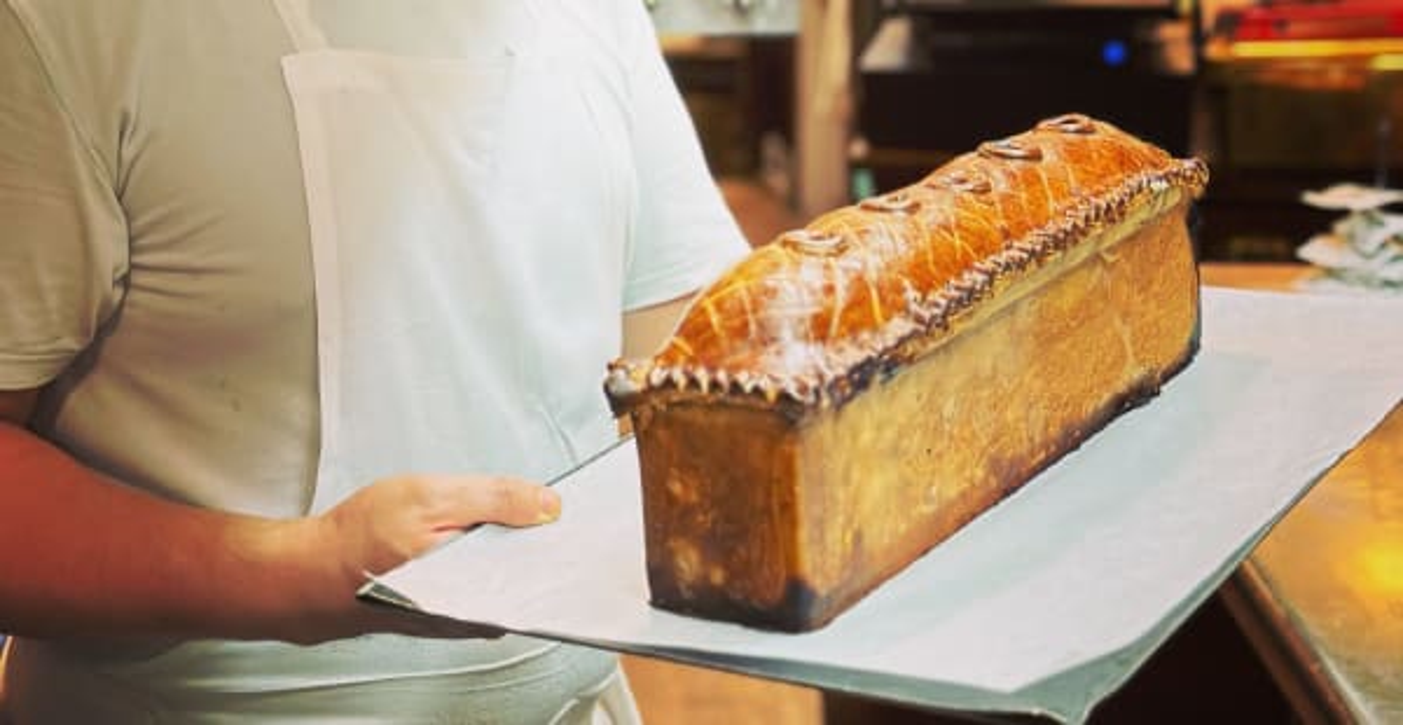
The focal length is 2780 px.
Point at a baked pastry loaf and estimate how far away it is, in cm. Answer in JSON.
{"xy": [906, 368], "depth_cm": 118.2}
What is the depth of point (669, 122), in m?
1.441
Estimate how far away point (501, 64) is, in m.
1.338
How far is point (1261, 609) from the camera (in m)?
1.324
